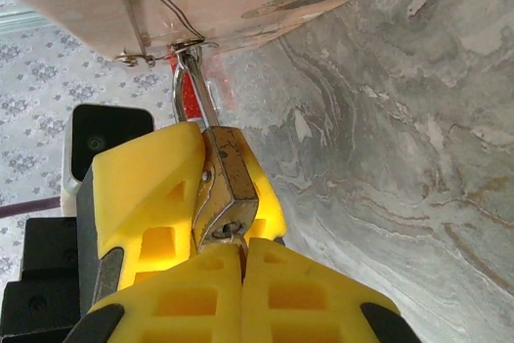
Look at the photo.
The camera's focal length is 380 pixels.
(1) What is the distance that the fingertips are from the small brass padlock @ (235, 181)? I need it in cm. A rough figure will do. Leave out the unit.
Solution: 2
